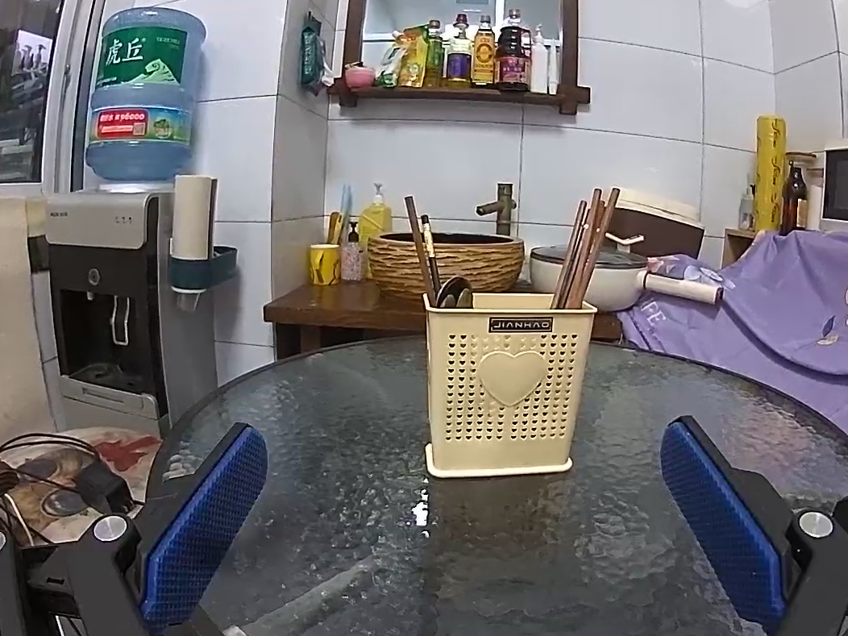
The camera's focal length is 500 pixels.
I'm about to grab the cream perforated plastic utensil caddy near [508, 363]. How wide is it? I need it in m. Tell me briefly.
Close to 0.133 meters.
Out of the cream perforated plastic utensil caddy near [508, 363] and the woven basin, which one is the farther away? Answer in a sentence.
It would be the woven basin.
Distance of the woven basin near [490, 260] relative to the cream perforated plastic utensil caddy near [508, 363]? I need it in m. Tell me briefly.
Best guess: 0.703 meters.
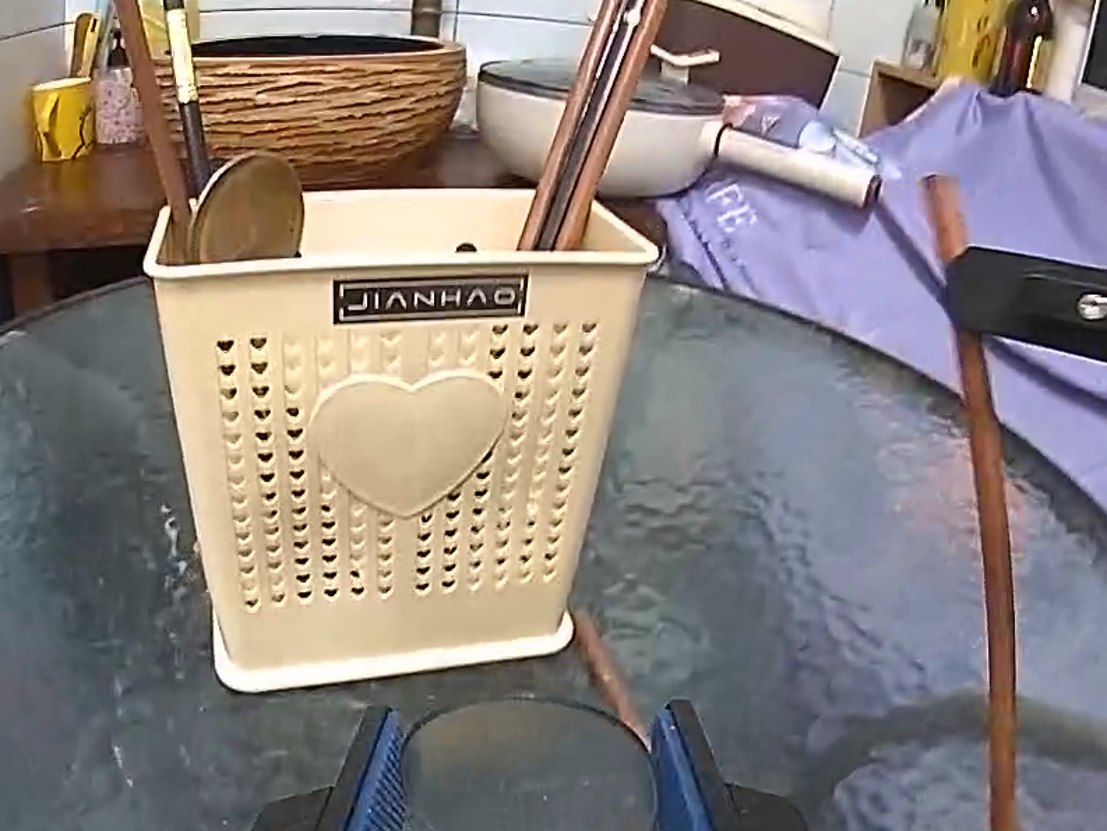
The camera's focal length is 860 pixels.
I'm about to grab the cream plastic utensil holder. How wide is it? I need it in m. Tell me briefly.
Close to 0.131 meters.
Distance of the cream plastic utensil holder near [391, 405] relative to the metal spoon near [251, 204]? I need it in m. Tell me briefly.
Best guess: 0.077 meters.
